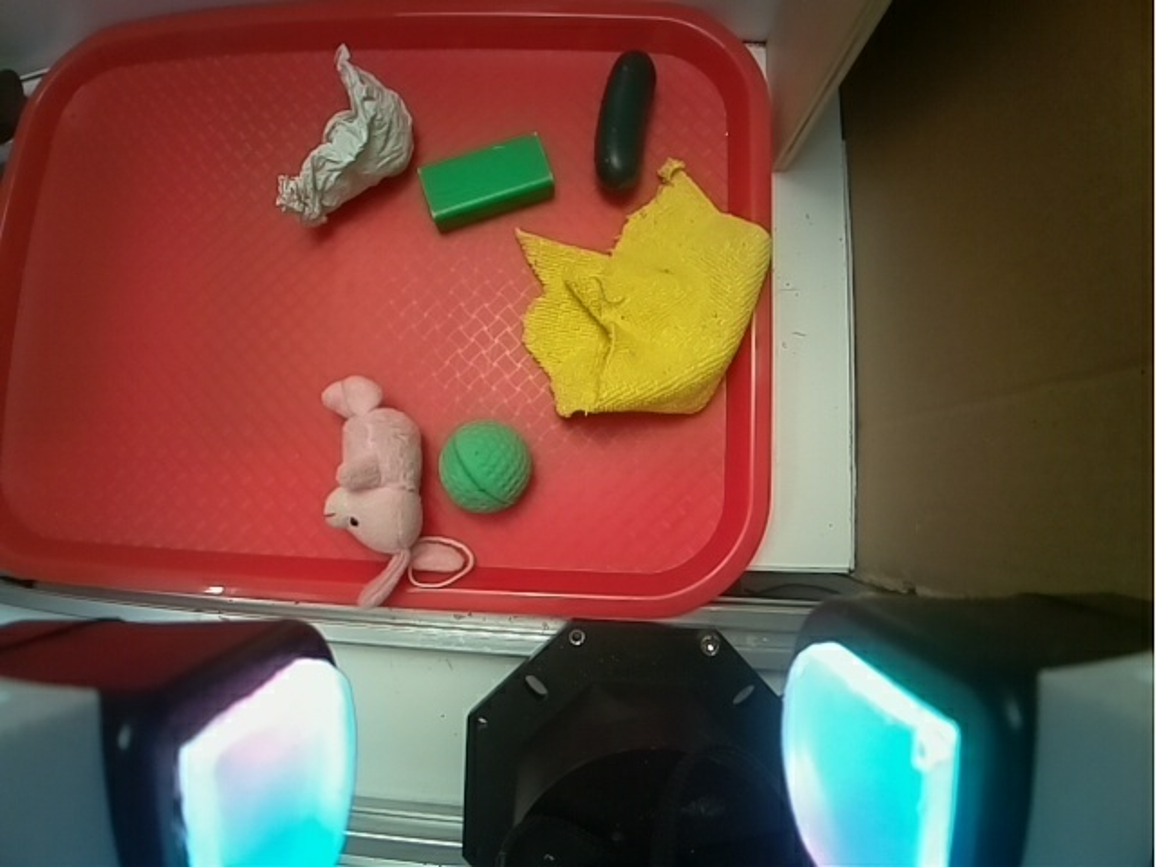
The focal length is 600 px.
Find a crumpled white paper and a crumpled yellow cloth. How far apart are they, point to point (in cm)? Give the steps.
Crumpled white paper: pixel (349, 156), depth ≈ 25.2 cm
Crumpled yellow cloth: pixel (642, 309), depth ≈ 25.3 cm
Offset across the image ≈ 14.3 cm
Depth offset = 25.3 - 25.2 = 0.1 cm
Distance = sqrt(offset across the image^2 + depth offset^2) = sqrt(14.3^2 + 0.1^2) = 14.3 cm
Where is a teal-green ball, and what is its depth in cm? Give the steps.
Pixel: (484, 466)
Edges: (439, 467), (531, 467)
Span in pixels = 531 - 439 = 92 px
True span ≈ 3.8 cm
Distance from the camera = focal length * true span / span in pixels = 600 * 3.8 / 92 = 24.8 cm
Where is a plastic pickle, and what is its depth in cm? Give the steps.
Pixel: (627, 118)
Edges: (598, 117), (648, 126)
Span in pixels = sqrt((648 - 598)^2 + (126 - 117)^2) = 51 px
True span ≈ 2.3 cm
Distance from the camera = focal length * true span / span in pixels = 600 * 2.3 / 51 = 27.1 cm
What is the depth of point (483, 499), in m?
0.24
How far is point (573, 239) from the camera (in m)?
0.27
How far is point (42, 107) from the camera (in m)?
0.28
